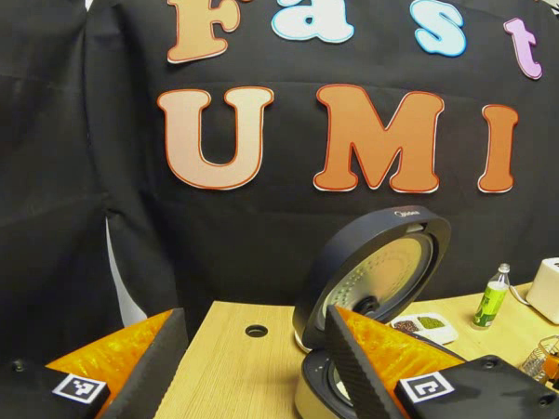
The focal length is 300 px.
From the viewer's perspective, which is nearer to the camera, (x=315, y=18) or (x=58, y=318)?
(x=58, y=318)

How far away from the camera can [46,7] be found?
47.5 centimetres

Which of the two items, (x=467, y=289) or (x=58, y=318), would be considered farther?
(x=467, y=289)

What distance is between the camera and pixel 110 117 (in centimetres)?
80.7

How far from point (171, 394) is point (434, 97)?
1.037 metres

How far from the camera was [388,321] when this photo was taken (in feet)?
1.493

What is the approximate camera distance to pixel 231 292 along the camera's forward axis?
96.9cm

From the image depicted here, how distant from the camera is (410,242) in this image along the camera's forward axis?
371mm

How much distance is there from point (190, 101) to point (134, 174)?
351mm

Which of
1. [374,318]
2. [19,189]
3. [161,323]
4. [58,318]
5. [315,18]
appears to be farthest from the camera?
[315,18]

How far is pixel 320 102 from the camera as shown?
736 mm

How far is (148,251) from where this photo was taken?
99.4 cm

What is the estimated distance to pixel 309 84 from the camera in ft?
2.384

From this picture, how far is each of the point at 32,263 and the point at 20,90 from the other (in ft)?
1.649

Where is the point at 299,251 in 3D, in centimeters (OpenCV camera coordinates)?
(6.1, 14.0, 86.6)

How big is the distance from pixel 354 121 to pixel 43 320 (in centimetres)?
102.4

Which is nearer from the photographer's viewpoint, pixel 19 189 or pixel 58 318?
pixel 19 189

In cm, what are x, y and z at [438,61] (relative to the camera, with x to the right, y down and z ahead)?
(48.6, -47.5, 68.7)

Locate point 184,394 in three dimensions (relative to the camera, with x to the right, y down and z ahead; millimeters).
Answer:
(-172, 421, 459)

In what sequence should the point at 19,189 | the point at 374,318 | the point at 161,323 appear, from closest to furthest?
the point at 161,323 < the point at 374,318 < the point at 19,189

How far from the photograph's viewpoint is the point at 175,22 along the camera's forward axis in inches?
27.40

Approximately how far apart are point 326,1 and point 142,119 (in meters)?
0.714

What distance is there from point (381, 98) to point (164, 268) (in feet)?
3.213
